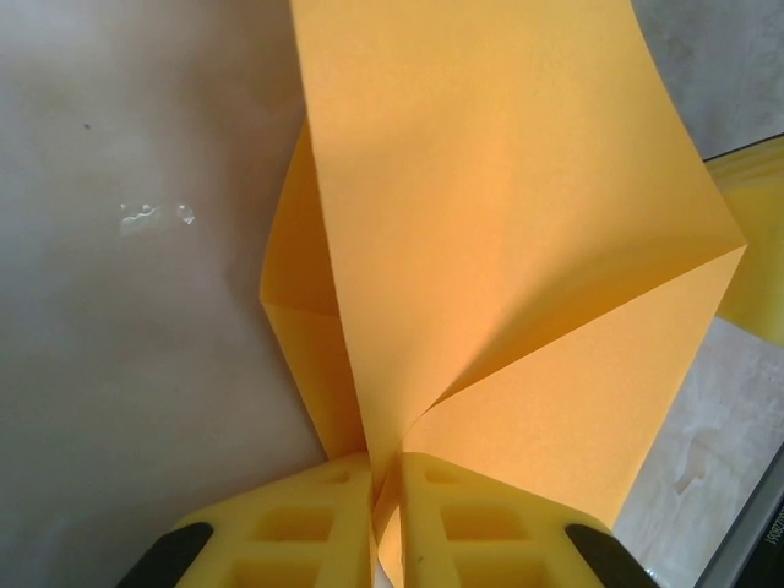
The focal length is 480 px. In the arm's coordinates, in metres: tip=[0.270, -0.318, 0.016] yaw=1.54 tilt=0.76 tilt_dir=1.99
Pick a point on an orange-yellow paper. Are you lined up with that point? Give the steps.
Orange-yellow paper: pixel (469, 331)
Going straight down, the gripper lands at: (388, 474)
Gap right in the picture ≈ 0.016 m
Gap up in the picture ≈ 0.028 m
Picture right, in the arm's axes = (cos(yaw), sin(yaw)) = (cos(1.54), sin(1.54)) = (0.031, 1.000)
Picture up, in the arm's axes = (-sin(yaw), cos(yaw)) = (-1.000, 0.031)
Move = gap right × picture right + gap up × picture up = 0.016 × (0.031, 1.000) + 0.028 × (-1.000, 0.031) = (-0.028, 0.017) m
New position = tip + move = (0.270, -0.318) + (-0.028, 0.017) = (0.242, -0.301) m
Distance to move = √((-0.028)² + 0.017²) = 0.033 m
Lined up (within 0.02 m)? 0.033 ≥ 0.02, so no
